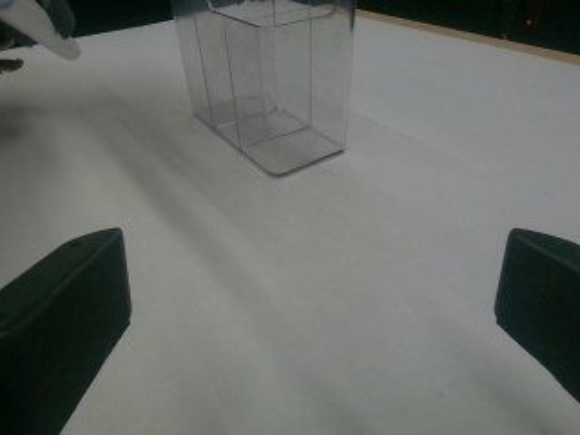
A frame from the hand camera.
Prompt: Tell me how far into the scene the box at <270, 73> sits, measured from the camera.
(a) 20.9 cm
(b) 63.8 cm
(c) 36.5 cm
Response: a

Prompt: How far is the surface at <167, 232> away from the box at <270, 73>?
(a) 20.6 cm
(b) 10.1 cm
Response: b

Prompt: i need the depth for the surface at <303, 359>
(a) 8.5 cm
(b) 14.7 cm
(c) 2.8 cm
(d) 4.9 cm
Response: b

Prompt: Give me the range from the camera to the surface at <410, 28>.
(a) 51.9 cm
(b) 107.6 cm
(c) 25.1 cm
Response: a

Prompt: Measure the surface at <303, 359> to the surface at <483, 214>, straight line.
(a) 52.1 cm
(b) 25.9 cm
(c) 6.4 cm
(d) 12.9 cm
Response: d

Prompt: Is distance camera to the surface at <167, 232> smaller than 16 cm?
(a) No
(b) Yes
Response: a

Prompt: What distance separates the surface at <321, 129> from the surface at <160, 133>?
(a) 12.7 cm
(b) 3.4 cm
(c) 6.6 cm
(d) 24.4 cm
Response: a

